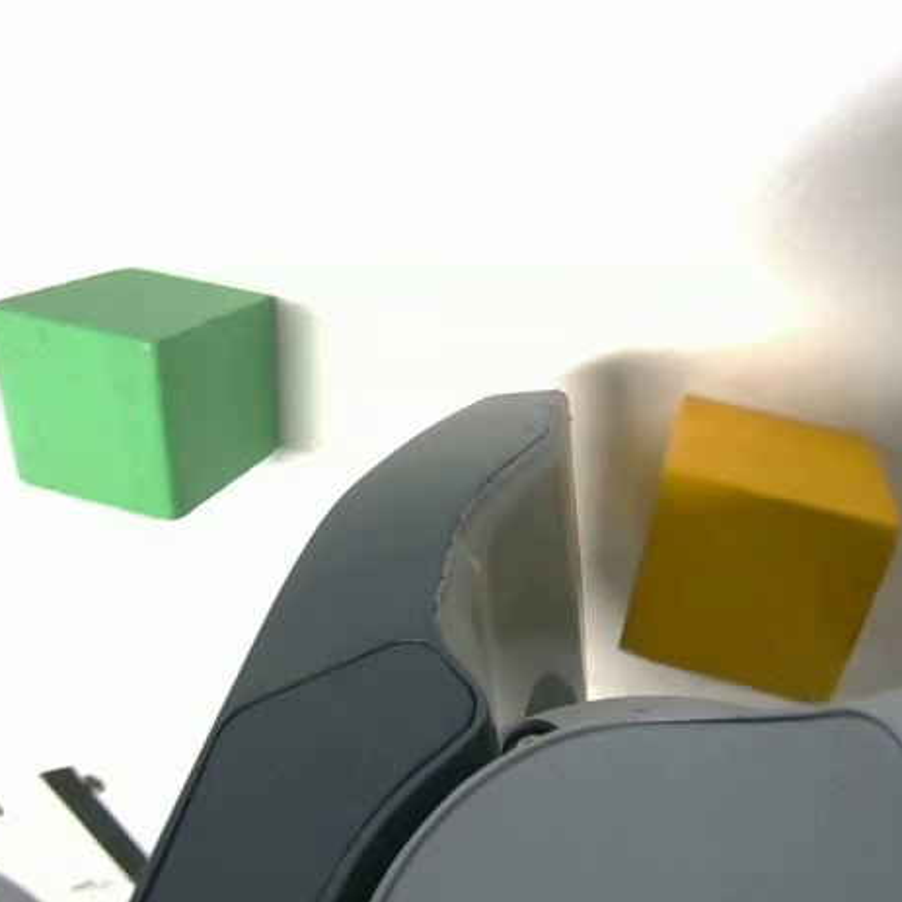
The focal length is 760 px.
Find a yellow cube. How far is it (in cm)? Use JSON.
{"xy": [774, 525], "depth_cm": 12.7}
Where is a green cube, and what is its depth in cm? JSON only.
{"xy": [133, 371], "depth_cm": 14.6}
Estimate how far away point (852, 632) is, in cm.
13.1
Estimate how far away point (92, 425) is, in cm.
15.3
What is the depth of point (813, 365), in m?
0.153
